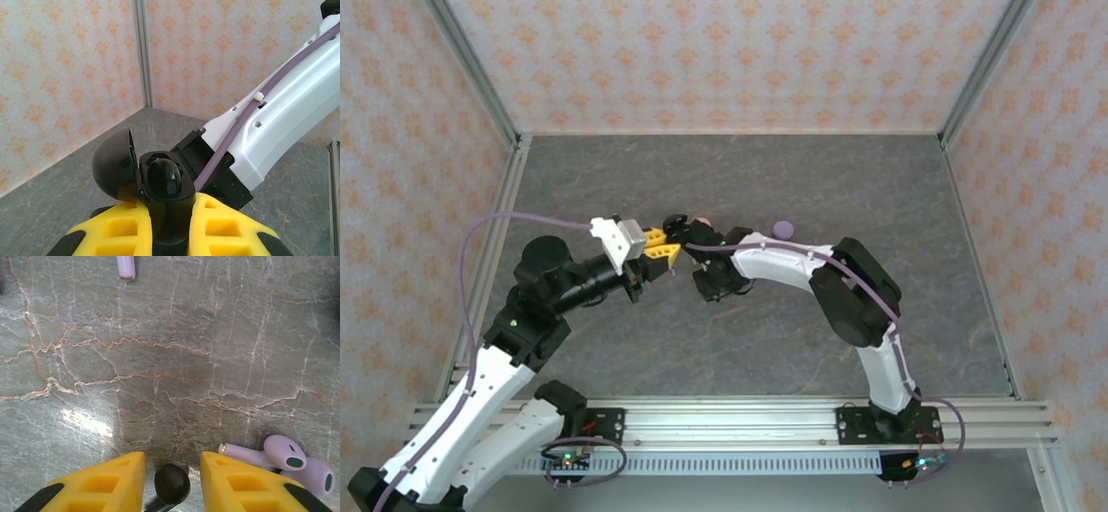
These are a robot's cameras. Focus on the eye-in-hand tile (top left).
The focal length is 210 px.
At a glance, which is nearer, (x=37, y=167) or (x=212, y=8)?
(x=37, y=167)

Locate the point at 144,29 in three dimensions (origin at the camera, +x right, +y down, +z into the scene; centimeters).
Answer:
(-10.4, -39.3, 84.1)

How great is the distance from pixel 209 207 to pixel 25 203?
0.595 metres

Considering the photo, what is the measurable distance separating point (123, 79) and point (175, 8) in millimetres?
328

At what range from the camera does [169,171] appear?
3.07 inches

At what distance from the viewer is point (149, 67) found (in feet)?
3.029

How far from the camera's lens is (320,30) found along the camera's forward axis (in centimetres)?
19.7

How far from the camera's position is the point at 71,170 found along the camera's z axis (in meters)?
0.614

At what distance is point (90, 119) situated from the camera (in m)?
0.760

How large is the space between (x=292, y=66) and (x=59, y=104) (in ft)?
2.116

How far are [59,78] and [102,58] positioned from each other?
181 mm

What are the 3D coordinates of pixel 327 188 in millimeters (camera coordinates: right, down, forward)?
(385, 146, 517)

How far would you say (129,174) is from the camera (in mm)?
69

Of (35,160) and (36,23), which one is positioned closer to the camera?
(36,23)

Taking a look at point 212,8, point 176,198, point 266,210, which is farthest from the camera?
point 212,8

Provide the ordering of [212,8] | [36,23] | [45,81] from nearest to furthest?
1. [36,23]
2. [45,81]
3. [212,8]

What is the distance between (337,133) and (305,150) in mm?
129

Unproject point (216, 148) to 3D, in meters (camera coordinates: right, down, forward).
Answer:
(0.041, 0.018, 0.190)

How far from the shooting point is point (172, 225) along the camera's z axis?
0.256ft

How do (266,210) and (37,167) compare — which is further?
(37,167)

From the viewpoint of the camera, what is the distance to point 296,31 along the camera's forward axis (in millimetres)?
608

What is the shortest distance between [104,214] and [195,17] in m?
0.790

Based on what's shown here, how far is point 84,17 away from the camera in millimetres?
651
